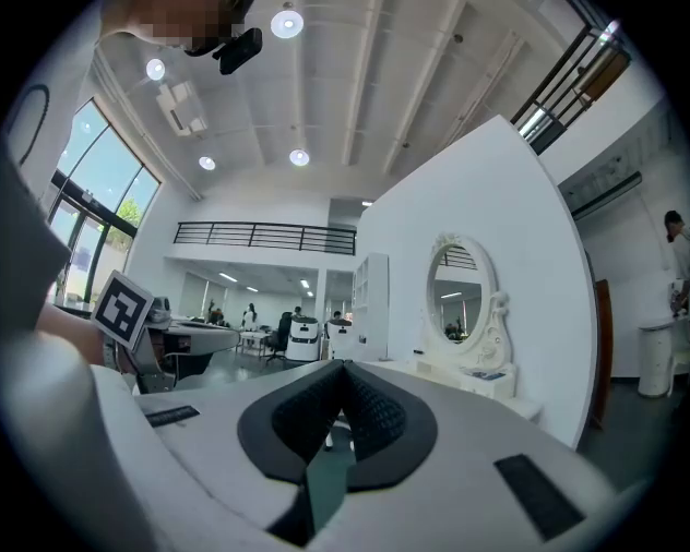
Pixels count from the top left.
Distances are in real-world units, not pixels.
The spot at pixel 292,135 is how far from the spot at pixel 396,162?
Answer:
A string stretched from the spot at pixel 396,162 to the spot at pixel 292,135 would measure 3414 mm.
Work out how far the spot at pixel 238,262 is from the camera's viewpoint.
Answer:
Measured from the camera, the spot at pixel 238,262 is 4127 mm away.
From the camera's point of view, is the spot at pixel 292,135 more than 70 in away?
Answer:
yes
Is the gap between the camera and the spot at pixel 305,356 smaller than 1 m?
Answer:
no
